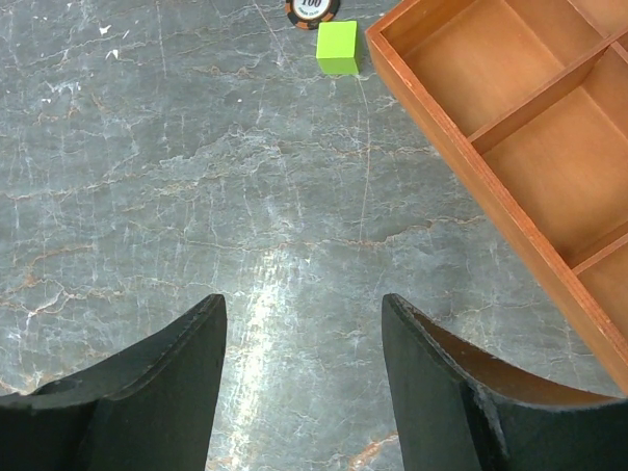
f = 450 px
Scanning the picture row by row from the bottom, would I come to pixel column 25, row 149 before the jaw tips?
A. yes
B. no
B. no
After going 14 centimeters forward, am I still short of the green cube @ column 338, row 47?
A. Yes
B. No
A. Yes
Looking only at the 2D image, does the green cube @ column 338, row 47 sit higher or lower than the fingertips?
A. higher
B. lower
A. higher
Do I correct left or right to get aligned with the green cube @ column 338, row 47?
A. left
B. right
B. right
